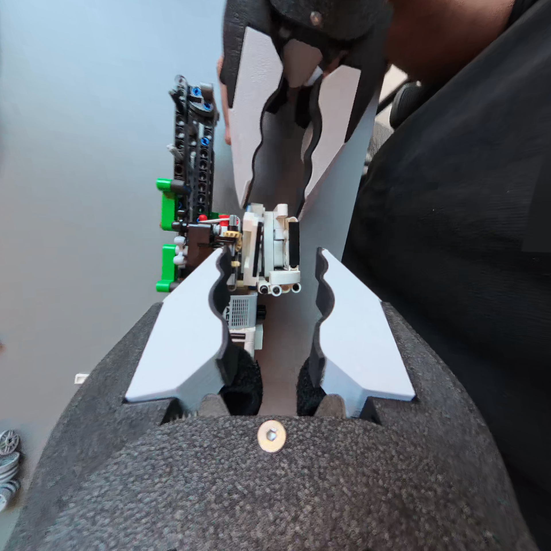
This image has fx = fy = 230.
Tell me the distance from the viewpoint to the surface at (83, 130). Use cm.
19.6
What is the true 3D distance from the surface at (441, 264) to the surface at (23, 313) in cm?
34.2
Estimate how far from the lens the surface at (231, 223) is. Use cm.
16.0
I'm wondering how far the surface at (83, 130) is from the surface at (272, 327). Use cm.
24.7
From where this photo was taken, how far away is the surface at (5, 85) in cm?
18.0
